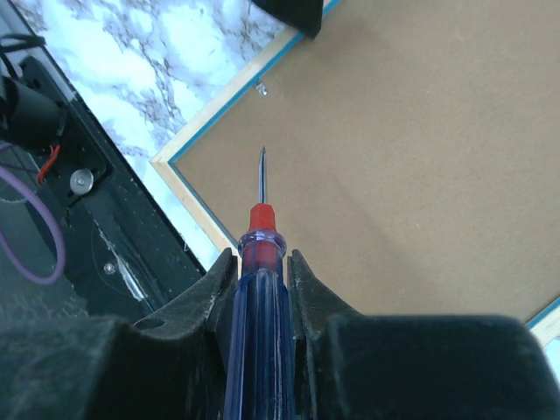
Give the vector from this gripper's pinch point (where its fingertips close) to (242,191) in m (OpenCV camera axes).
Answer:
(-0.031, -0.039, 0.171)

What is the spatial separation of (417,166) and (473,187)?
1.82 inches

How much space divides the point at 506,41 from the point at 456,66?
4.3cm

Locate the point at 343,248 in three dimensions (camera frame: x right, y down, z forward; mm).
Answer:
(51, 30, 292)

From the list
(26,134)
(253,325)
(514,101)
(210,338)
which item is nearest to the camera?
(210,338)

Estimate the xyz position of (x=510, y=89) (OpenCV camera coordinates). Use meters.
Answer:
(0.187, -0.101, 0.277)

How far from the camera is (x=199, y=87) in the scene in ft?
1.18

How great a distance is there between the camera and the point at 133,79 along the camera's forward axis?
38.1 cm

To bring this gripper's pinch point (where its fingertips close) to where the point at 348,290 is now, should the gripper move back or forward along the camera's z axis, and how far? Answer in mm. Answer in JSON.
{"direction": "forward", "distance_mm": 137}

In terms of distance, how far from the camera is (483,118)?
279 millimetres

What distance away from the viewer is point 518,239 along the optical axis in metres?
0.26

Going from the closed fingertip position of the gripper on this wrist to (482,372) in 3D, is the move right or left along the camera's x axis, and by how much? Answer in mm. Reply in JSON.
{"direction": "right", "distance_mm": 24}

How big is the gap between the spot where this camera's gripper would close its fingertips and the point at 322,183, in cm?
16.6

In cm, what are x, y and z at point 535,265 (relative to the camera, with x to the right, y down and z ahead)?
(19.1, 4.0, 25.6)

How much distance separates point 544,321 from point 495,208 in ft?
0.29

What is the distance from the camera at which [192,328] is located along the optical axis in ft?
0.21

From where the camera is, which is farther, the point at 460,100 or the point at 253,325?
the point at 460,100

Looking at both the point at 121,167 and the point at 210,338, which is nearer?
the point at 210,338

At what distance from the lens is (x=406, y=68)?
30.0 cm

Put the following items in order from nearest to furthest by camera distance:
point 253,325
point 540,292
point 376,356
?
point 376,356, point 253,325, point 540,292

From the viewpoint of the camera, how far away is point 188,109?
359 mm

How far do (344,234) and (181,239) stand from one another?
0.16m

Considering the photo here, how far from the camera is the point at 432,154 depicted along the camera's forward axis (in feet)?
0.93

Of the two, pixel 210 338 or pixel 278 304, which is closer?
pixel 210 338

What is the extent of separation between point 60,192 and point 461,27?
432 millimetres

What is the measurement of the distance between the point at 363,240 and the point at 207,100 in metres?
0.21

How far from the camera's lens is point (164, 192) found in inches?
13.86
